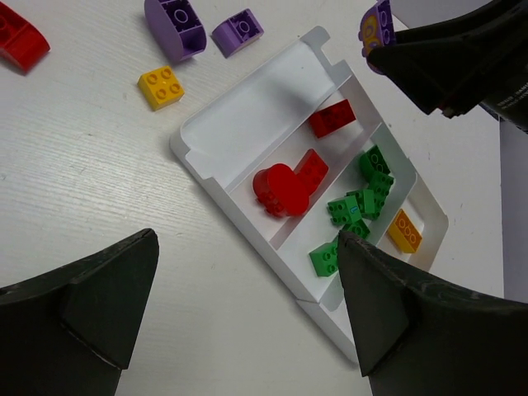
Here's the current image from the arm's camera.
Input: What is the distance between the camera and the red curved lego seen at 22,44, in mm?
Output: roughly 258 mm
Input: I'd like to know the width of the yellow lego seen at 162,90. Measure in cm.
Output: roughly 4 cm
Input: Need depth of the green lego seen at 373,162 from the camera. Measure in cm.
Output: roughly 46 cm
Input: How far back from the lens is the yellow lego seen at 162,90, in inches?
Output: roughly 12 in
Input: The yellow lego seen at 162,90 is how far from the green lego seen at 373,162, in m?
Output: roughly 0.30 m
